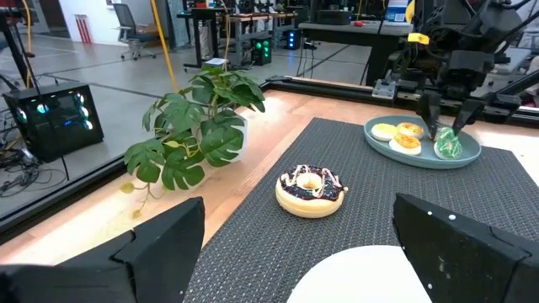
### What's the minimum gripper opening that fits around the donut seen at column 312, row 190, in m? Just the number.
0.080

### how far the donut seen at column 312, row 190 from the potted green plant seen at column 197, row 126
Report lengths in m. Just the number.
0.165

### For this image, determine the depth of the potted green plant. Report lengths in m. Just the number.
0.349

